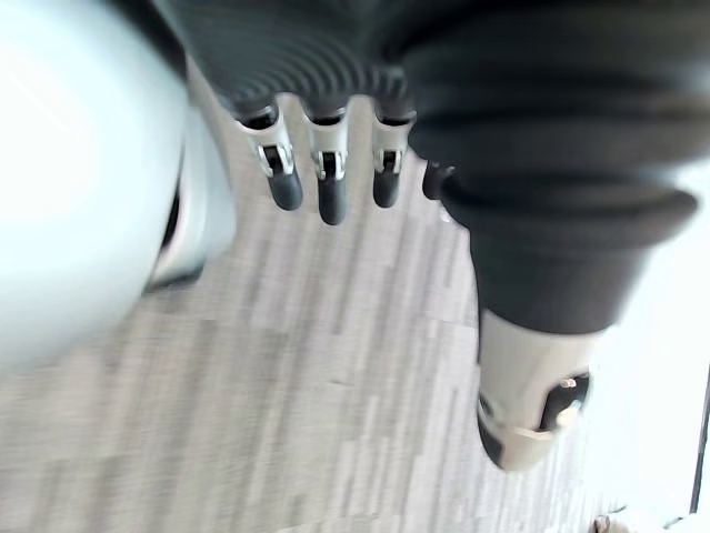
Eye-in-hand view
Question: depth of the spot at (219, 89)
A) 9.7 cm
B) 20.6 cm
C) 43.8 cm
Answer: A

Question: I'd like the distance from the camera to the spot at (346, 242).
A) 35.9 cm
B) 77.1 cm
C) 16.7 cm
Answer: B

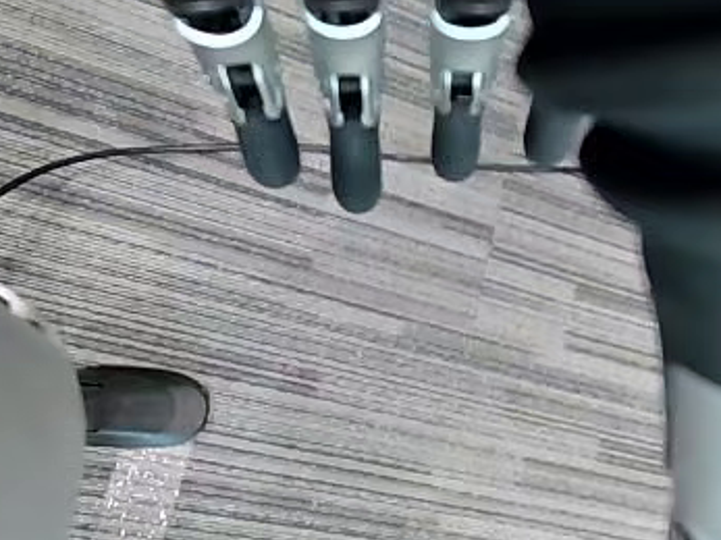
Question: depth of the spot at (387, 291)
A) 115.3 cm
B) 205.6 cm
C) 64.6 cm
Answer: C

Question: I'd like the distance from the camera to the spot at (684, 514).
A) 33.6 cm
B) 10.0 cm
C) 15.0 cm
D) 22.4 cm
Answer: B

